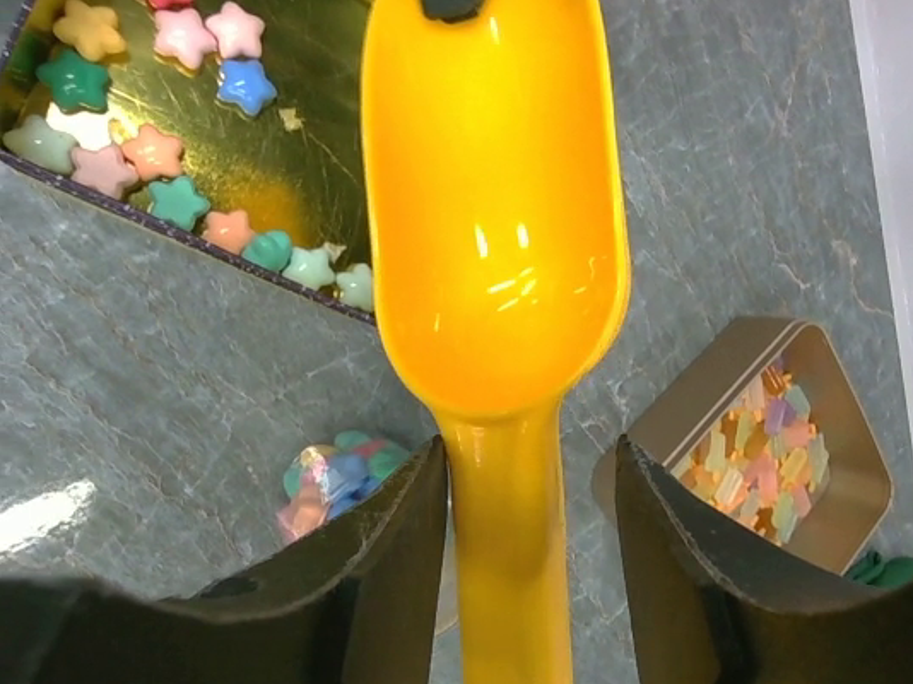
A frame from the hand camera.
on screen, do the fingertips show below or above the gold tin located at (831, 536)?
Above

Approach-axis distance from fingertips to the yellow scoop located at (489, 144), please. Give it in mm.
60 mm

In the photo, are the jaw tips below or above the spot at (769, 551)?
Above

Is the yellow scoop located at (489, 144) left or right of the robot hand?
Left

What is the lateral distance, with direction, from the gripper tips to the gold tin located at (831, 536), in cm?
Right: 22.8 cm

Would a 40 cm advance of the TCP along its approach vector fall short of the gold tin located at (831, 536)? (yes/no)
No

